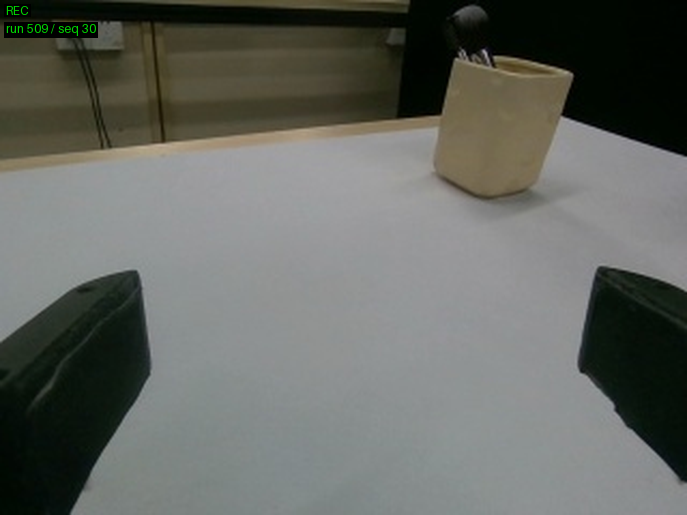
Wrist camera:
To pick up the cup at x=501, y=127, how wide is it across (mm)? Approx. 99 millimeters.
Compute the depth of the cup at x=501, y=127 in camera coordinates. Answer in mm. Approx. 382 millimeters.
